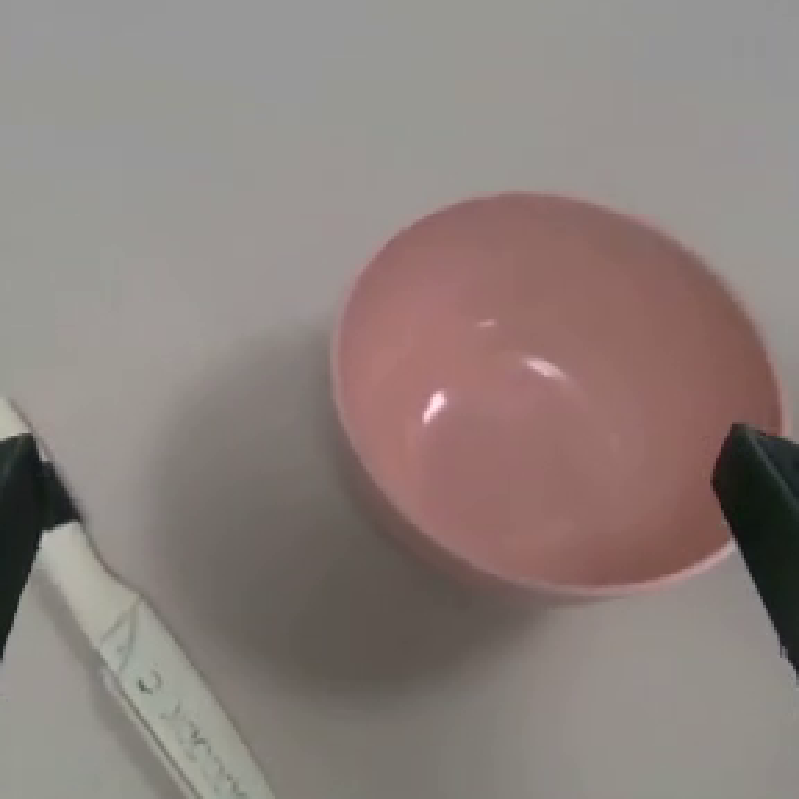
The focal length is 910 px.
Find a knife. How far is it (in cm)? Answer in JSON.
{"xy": [159, 689], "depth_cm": 30.1}
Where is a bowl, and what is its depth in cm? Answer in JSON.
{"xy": [553, 364], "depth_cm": 35.6}
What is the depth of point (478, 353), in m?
0.354
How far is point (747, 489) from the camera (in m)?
0.118
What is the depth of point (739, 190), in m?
0.445
